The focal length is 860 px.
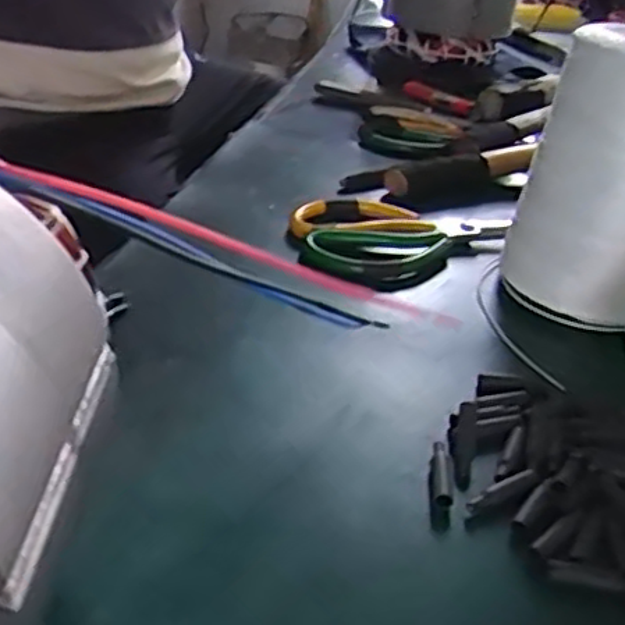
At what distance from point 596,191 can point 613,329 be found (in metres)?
0.079

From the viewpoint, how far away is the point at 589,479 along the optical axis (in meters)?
0.377

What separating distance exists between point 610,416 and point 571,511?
0.253 feet

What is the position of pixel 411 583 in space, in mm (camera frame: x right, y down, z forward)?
(38, 105, 337)

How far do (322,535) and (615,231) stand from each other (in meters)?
0.242

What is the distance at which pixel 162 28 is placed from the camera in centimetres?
106.6

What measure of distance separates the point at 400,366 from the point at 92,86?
70.2cm

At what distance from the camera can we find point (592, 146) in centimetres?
46.8

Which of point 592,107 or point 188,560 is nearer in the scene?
point 188,560

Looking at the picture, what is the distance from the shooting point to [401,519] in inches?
14.43

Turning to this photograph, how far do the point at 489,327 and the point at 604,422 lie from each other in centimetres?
10.2

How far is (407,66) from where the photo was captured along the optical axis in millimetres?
950

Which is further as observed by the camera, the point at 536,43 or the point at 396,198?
the point at 536,43

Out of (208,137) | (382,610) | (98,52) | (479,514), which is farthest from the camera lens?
(208,137)

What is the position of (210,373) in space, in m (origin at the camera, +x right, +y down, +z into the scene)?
(-0.052, 0.031, 0.447)

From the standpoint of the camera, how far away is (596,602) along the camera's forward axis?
0.328 meters

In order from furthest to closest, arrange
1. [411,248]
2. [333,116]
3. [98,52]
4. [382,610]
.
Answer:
[98,52] > [333,116] > [411,248] > [382,610]

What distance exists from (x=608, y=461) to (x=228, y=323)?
0.205m

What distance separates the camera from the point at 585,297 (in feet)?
1.587

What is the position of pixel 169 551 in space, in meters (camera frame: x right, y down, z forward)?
(-0.056, 0.093, 0.342)

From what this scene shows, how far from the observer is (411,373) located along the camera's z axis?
45.8 cm

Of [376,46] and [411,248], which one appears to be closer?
[411,248]

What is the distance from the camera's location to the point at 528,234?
51.7 cm
